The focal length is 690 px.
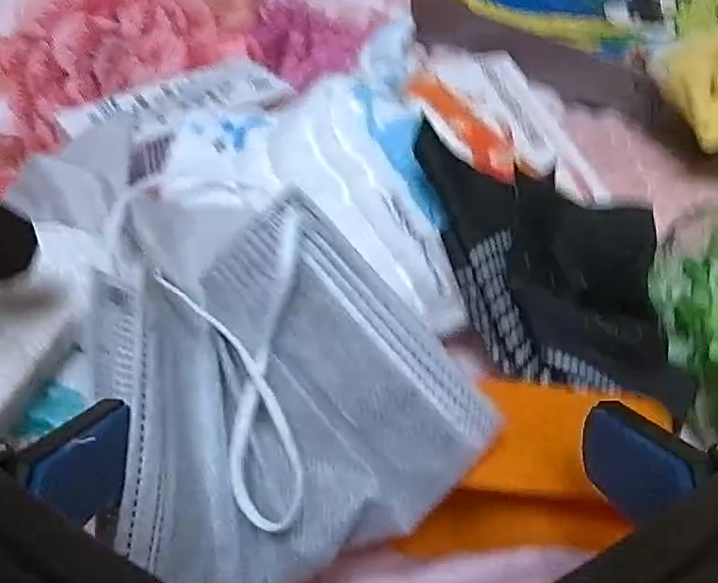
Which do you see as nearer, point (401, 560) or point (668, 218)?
point (401, 560)

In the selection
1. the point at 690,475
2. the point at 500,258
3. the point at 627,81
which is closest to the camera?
the point at 690,475

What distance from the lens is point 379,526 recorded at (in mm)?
149

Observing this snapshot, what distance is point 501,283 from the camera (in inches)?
8.43

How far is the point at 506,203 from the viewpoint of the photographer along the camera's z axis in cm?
22.9

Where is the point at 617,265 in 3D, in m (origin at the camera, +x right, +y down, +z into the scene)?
(0.084, -0.008, 0.218)

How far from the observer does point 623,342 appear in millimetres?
199

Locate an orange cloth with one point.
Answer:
[541, 479]

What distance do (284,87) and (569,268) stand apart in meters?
0.181

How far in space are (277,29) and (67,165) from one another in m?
0.190

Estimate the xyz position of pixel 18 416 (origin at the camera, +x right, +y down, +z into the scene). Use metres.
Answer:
(-0.091, 0.035, 0.171)

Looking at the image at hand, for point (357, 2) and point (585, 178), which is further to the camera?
point (357, 2)

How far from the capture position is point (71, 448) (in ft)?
0.339

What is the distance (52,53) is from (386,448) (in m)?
0.294

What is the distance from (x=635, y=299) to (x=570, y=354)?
0.027 metres

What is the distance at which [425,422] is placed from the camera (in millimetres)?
146

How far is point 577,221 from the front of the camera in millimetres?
237

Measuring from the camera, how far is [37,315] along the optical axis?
185mm
